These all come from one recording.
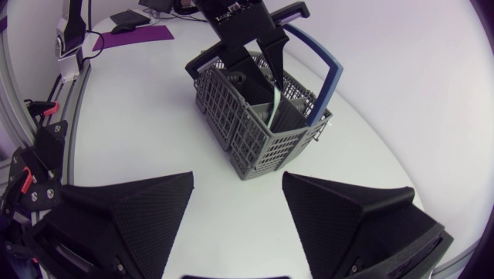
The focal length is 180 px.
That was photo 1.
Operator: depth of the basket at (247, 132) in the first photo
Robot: Measured from the camera, the basket at (247, 132) in the first photo is 22.8 cm away.
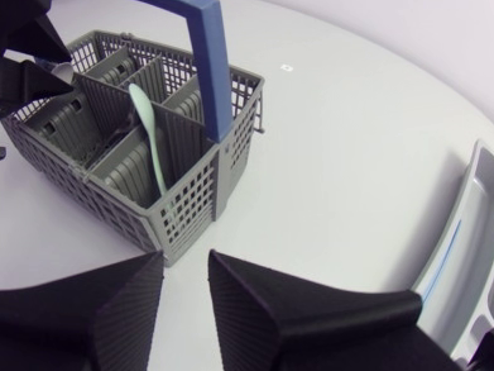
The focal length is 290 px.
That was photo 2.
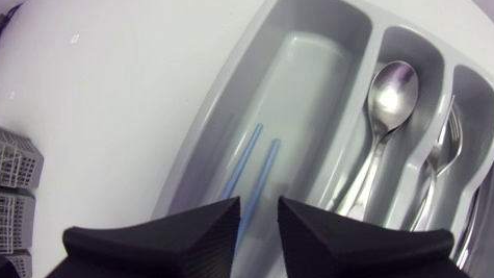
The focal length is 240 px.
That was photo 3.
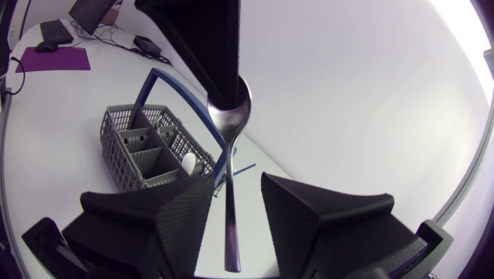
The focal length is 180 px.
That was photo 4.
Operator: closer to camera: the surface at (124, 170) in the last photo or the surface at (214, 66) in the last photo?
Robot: In the depth comparison of the surface at (124, 170) in the last photo and the surface at (214, 66) in the last photo, the closer one is the surface at (214, 66) in the last photo.
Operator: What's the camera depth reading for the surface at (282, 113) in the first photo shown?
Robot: The camera sees the surface at (282, 113) in the first photo shown at a depth of 26.5 cm.
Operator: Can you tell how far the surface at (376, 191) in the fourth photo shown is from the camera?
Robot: The camera sees the surface at (376, 191) in the fourth photo shown at a depth of 58.5 cm.
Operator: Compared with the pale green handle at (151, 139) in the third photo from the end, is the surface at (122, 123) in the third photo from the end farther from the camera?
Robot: Yep
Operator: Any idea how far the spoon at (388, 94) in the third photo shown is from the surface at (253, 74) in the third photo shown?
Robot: The distance from the spoon at (388, 94) in the third photo shown to the surface at (253, 74) in the third photo shown is 10.8 cm.
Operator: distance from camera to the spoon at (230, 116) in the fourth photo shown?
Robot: The estimated depth of the spoon at (230, 116) in the fourth photo shown from the camera is 11.2 cm.
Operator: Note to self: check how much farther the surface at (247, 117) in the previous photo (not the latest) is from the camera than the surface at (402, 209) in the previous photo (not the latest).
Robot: The depth of the surface at (247, 117) in the previous photo (not the latest) minus the depth of the surface at (402, 209) in the previous photo (not the latest) comes out to 5.6 cm.
